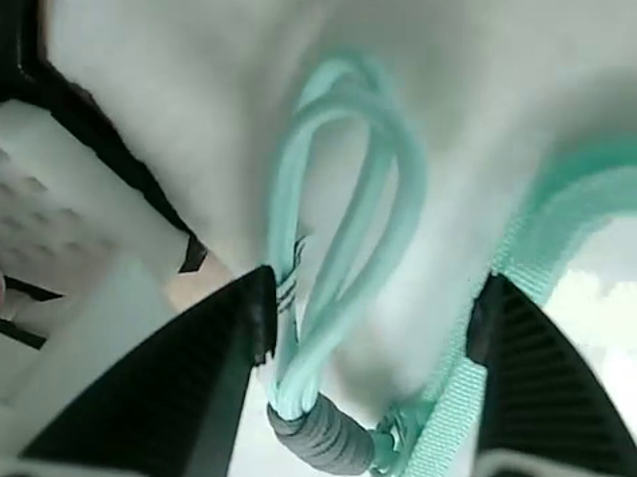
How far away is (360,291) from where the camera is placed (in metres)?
0.148

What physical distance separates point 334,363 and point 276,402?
0.082 feet

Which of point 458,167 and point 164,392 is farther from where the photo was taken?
point 458,167

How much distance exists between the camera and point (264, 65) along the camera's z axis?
13.7 centimetres

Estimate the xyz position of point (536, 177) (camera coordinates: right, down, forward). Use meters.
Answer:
(0.050, -0.014, 0.140)

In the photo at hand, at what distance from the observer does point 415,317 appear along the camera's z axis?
16.2 cm

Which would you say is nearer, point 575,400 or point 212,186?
point 575,400

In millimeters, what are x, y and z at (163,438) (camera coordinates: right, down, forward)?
(-23, 29, 91)

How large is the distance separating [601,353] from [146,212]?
0.124 metres

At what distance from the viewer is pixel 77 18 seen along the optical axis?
138mm

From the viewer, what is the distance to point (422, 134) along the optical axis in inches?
5.45

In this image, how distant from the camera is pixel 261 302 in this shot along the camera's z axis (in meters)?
0.131

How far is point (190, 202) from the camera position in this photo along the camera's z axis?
0.521ft

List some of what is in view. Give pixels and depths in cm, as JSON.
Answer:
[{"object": "grey bead", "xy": [323, 441], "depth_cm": 16.8}]

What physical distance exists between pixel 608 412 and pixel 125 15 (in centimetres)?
12.4

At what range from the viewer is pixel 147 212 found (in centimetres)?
16.1

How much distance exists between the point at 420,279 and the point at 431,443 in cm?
5.4

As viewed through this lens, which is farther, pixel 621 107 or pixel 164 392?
pixel 621 107
